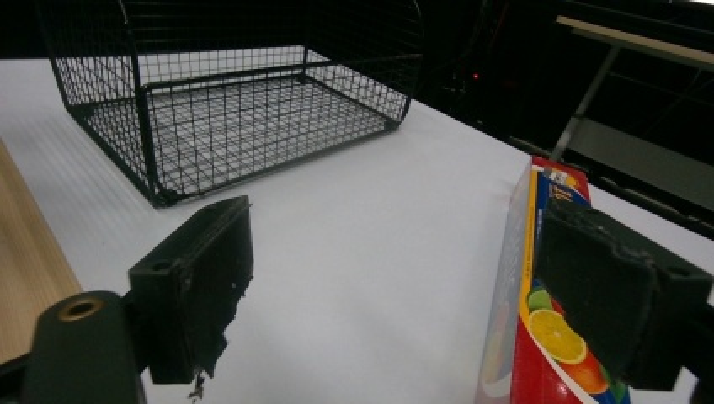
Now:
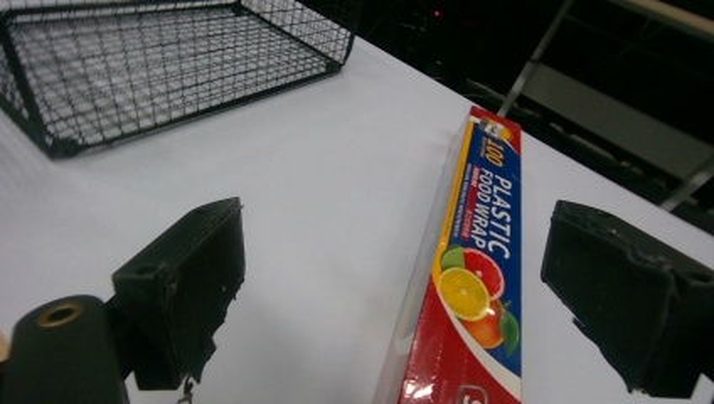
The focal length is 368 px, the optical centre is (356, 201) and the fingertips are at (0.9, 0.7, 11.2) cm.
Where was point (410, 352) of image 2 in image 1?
[510, 393]
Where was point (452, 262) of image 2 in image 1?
[539, 304]
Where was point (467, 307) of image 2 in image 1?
[562, 349]
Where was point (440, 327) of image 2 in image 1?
[538, 368]
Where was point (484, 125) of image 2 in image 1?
[548, 173]
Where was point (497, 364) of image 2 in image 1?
out of view
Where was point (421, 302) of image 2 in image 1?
[514, 342]
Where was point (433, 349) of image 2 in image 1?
[535, 391]
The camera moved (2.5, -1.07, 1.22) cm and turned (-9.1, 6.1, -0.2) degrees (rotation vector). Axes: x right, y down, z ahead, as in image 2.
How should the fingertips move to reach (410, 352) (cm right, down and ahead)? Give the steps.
Same point in image 1: (510, 393)
Lens distortion: small
Corrected for the turn = (510, 393) rotated by (9.1, -6.1, 0.2) degrees = (457, 319)
Disparity in x = 457 - 410 = 47 px
Pixels from centre = 457 - 356 = 101 px
Depth = (focal length · move right - pixels from centre · move ahead) / disparity = (368 · 2.5 - 101 · 1.22) / 47 = (920 - 123.22) / 47 = 796.78 / 47 = 17.0 cm
Right of the camera = (x - centre x) · depth / focal length = (410 - 356) · 17.0 / 368 = 2.5 cm
Down from the camera = (y - centre y) · depth / focal length = (352 - 201) · 17.0 / 368 = 7.0 cm
From the fingertips = (right, down, depth) - fingertips = (2.5, 7.0, 17.0) - (0.9, 0.7, 11.2) = (1.6, 6.3, 5.8) cm
Between the fingers? no
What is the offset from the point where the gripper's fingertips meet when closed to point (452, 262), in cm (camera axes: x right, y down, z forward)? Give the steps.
Same point in image 1: (539, 304)
Lens distortion: small
Corrected for the turn = (539, 304) rotated by (9.1, -6.1, 0.2) degrees = (488, 241)
Disparity in x = 488 - 452 = 36 px
Pixels from centre = 488 - 356 = 132 px
Depth = (focal length · move right - pixels from centre · move ahead) / disparity = (368 · 2.5 - 132 · 1.22) / 36 = (920 - 161.04) / 36 = 758.96 / 36 = 21.1 cm
Right of the camera = (x - centre x) · depth / focal length = (452 - 356) · 21.1 / 368 = 5.5 cm
Down from the camera = (y - centre y) · depth / focal length = (262 - 201) · 21.1 / 368 = 3.5 cm
From the fingertips = (right, down, depth) - fingertips = (5.5, 3.5, 21.1) - (0.9, 0.7, 11.2) = (4.6, 2.8, 9.9) cm
Between the fingers? no
